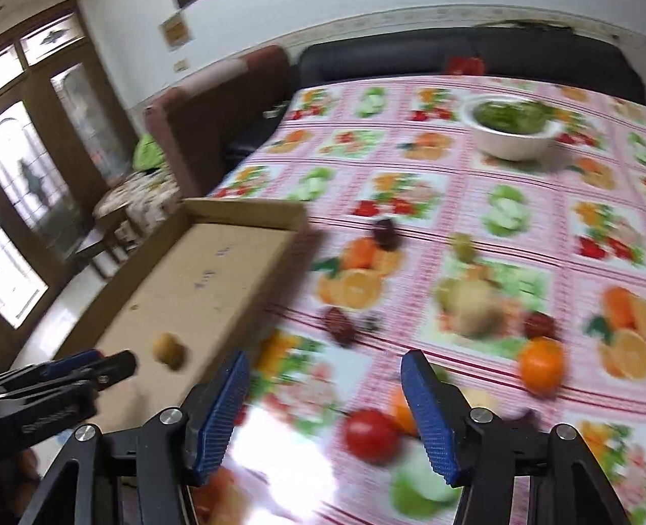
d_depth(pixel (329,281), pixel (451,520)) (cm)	16.2
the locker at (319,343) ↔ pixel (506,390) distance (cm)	Not in this picture.
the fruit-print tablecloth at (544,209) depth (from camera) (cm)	26.5
